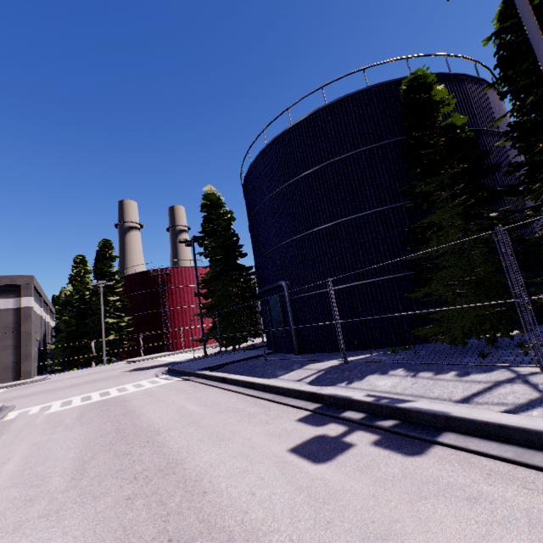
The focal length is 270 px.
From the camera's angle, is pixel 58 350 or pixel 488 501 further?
pixel 58 350

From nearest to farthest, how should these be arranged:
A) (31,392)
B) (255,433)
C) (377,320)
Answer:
(255,433), (377,320), (31,392)

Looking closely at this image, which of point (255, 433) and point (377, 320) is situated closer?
point (255, 433)

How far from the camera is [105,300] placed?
36438mm

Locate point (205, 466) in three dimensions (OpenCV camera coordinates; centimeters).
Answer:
(-101, 300, 419)

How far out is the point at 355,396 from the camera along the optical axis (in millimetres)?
5402

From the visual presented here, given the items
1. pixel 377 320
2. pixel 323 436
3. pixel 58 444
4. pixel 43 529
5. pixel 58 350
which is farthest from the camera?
pixel 58 350

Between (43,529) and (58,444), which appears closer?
(43,529)

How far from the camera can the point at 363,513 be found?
2701 mm

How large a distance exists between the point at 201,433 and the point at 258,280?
13.8 metres

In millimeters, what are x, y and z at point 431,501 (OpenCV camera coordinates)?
(1604, 2301, 2723)

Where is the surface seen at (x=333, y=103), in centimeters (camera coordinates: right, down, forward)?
(316, -852, 1374)

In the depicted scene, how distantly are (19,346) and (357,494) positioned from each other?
37272 mm

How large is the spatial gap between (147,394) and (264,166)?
530 inches

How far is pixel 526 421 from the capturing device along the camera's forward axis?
338 centimetres

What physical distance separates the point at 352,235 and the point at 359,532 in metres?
11.4

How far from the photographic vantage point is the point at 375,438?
4191mm

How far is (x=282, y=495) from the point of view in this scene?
10.4 feet

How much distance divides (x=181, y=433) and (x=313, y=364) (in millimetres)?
6048

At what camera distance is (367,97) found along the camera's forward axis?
43.3ft

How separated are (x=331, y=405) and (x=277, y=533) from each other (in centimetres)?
335

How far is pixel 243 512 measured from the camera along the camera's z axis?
9.84 ft

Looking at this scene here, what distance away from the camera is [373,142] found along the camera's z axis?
42.1 ft
